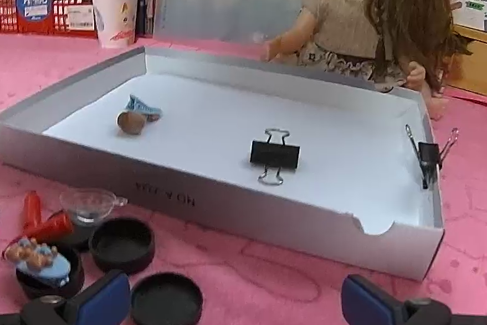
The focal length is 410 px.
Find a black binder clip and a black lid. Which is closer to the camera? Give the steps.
Black binder clip: pixel (267, 154), depth ≈ 28.4 cm
Black lid: pixel (122, 244), depth ≈ 20.5 cm
Comparison: 20.5 < 28.4
Answer: black lid
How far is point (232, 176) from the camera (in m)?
0.277
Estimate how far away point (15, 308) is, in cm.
16.9
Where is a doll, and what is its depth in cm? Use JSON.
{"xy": [378, 19], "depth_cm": 40.5}
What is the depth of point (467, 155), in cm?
33.7
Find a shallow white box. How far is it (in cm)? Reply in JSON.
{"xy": [221, 101], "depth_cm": 38.7}
